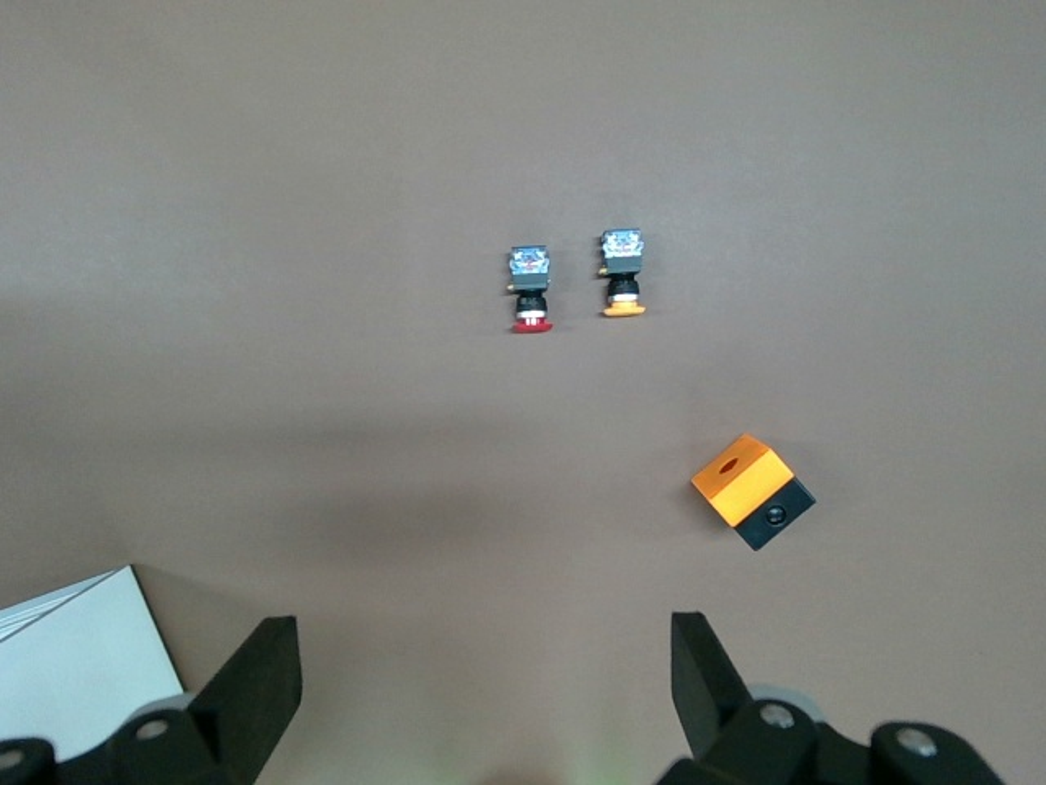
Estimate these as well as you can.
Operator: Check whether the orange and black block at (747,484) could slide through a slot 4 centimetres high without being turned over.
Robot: no
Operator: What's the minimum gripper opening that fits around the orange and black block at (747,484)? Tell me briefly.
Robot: 8.8 centimetres, roughly.
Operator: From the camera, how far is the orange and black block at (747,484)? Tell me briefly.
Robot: 55.5 centimetres from the camera.
